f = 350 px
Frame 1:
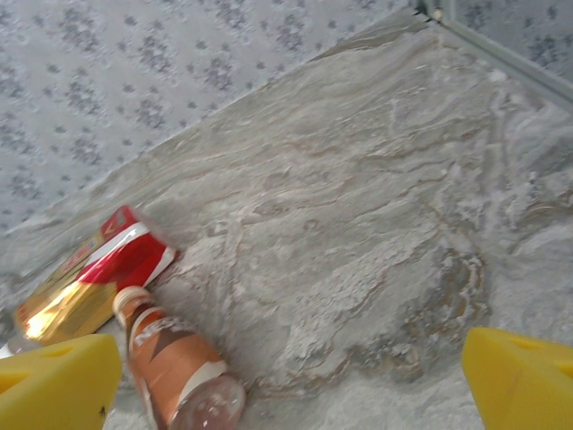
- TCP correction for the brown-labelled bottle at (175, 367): left by 2.8 inches, down by 4.2 inches
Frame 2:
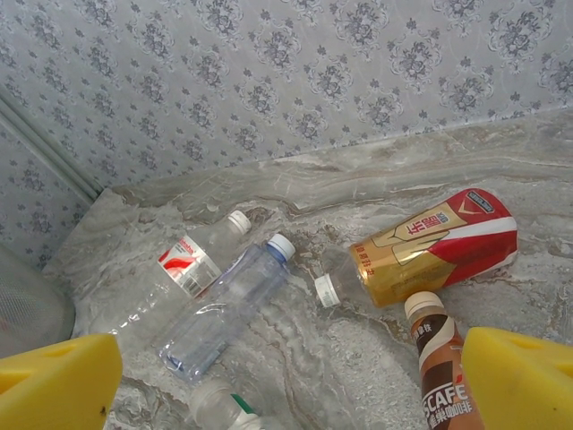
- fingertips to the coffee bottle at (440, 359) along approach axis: 4.4 inches
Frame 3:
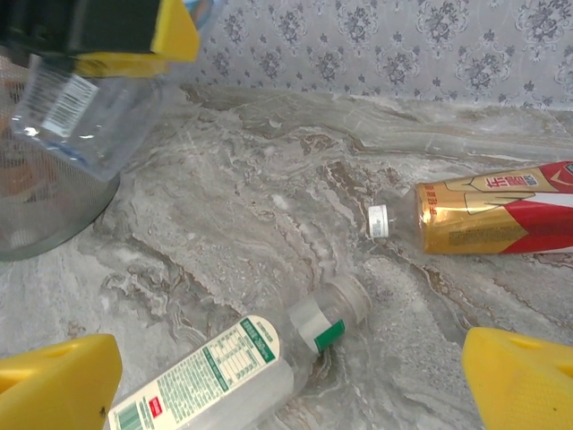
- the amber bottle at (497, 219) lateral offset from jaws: right by 6.6 inches
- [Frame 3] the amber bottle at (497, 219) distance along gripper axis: 7.1 inches
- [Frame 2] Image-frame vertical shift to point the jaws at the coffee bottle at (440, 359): down
